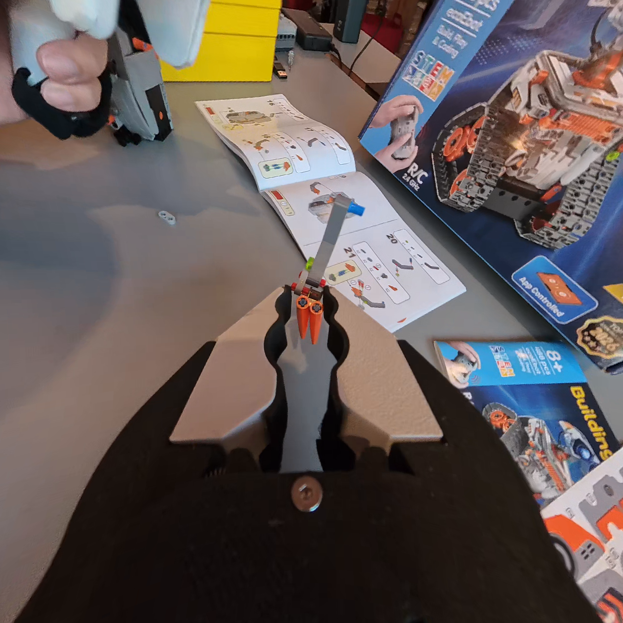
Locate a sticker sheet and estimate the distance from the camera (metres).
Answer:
[590, 539], 0.157 metres

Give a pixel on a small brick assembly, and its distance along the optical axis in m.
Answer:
(328, 236), 0.145 m

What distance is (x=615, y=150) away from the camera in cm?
17.5

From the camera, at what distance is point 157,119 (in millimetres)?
262

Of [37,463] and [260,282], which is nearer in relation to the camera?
[37,463]

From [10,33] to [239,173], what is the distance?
16.3 cm

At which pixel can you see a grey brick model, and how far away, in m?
[141, 94], 0.236 m

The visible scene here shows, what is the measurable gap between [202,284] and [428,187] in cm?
23.3

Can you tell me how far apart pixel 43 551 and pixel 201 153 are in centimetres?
32.2

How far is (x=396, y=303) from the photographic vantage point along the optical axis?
22.3 cm

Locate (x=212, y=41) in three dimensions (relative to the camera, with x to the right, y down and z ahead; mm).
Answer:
(-123, -335, 324)

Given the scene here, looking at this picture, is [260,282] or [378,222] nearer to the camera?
[260,282]

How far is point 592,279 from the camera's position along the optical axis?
0.628 feet

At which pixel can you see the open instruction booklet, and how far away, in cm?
[367,232], 25.8 cm

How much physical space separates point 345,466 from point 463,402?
0.362 ft

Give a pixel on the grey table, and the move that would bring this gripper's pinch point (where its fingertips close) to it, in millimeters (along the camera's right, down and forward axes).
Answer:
(135, 303), offset (-123, 8, 32)

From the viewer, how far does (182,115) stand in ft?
1.01

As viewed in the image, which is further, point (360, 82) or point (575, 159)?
point (360, 82)

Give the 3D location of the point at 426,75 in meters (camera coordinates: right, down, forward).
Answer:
(0.108, -0.222, 0.245)

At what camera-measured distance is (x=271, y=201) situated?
25.0 cm

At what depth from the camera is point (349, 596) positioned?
0.04 metres

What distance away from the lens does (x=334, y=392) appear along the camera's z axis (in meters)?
0.08
